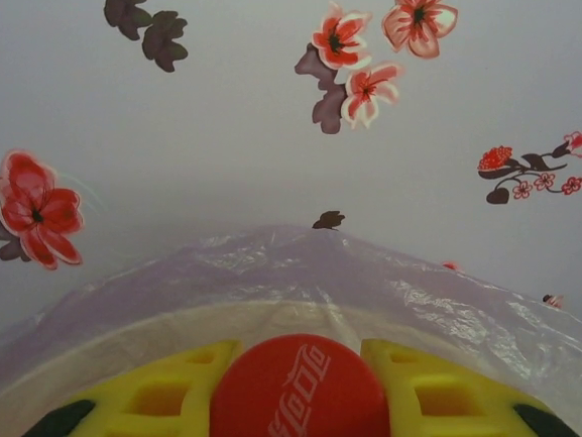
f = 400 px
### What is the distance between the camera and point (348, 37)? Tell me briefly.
301 mm, roughly.

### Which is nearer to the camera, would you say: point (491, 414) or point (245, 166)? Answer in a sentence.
Point (491, 414) is the nearer one.

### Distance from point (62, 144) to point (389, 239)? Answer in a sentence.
They're about 312 mm apart.

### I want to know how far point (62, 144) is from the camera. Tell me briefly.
Close to 320 mm.

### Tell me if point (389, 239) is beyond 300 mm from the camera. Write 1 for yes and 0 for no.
1

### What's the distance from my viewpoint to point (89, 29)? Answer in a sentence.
The camera is 279 mm from point (89, 29).

